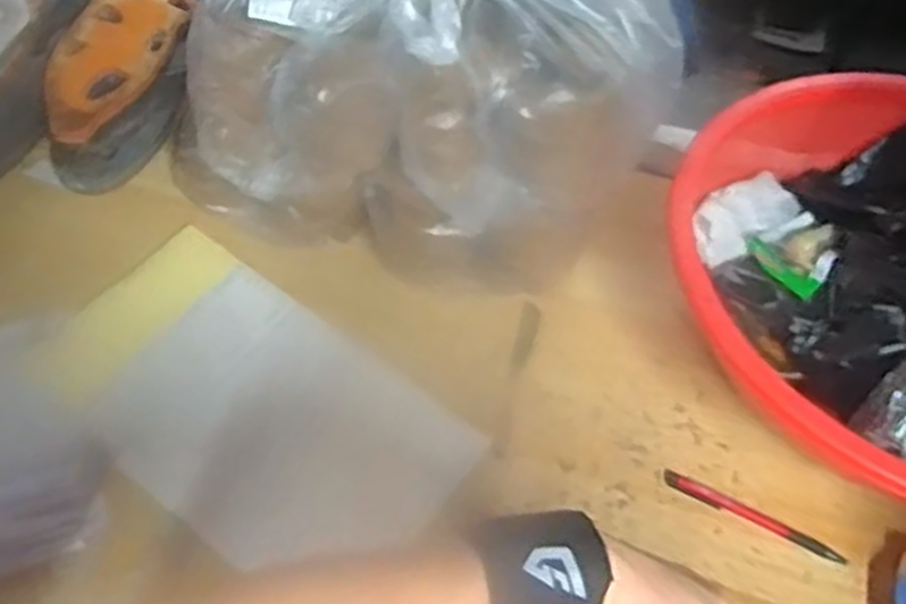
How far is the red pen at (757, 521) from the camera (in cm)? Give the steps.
Edges: (663, 476), (846, 560)
Actual size across the view ≈ 15.9 cm
Size in the image = √((846 - 663)² + (560 - 476)²) = 201 px
Focal length ≈ 890 px
Depth = focal length · actual size / size in the image = 890 · 15.9 / 201 = 70.4 cm
